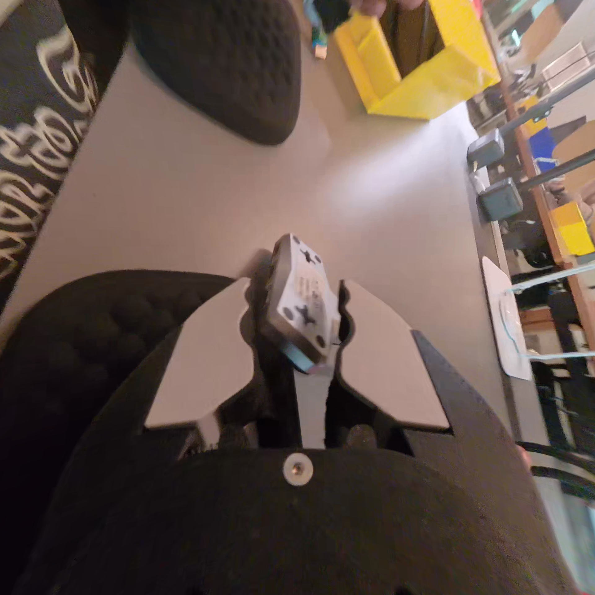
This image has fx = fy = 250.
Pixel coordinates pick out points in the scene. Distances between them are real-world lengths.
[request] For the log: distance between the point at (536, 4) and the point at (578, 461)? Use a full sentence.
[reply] The Euclidean distance from the point at (536, 4) to the point at (578, 461) measures 642.1 cm.
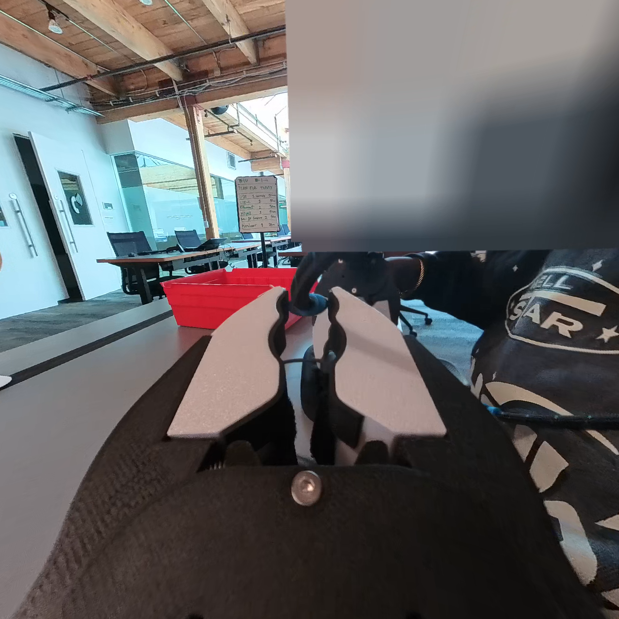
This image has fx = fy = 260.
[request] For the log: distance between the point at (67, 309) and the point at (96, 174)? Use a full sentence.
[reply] The Euclidean distance from the point at (67, 309) to the point at (96, 174) measures 257.1 cm.
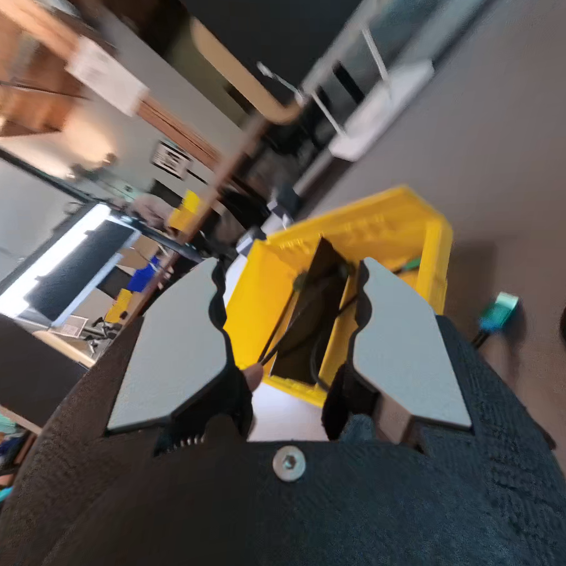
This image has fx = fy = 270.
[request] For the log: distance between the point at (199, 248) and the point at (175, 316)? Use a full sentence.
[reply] The Euclidean distance from the point at (199, 248) to the point at (175, 316) measures 192.3 cm.
